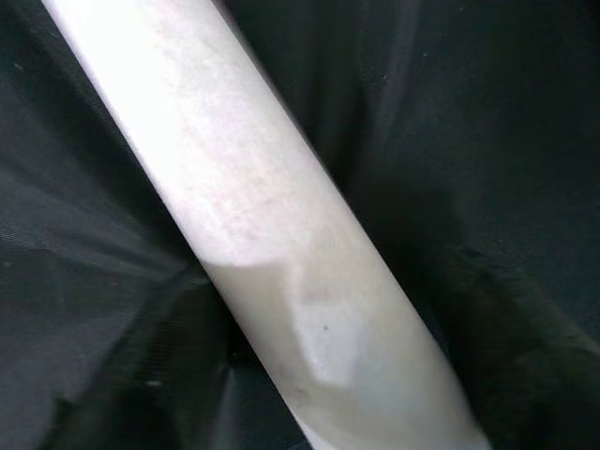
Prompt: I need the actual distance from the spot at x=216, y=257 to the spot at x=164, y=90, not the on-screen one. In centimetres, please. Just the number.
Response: 3.7

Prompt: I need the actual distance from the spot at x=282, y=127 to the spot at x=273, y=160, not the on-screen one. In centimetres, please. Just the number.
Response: 0.9

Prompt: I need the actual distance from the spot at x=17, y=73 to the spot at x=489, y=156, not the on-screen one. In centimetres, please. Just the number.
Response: 12.8

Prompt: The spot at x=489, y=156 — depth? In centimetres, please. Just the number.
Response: 10.9

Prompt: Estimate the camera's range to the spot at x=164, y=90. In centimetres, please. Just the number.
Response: 8.0

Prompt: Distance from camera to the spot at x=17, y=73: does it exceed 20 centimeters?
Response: Nope

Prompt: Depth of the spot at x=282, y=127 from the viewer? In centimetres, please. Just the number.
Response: 8.3

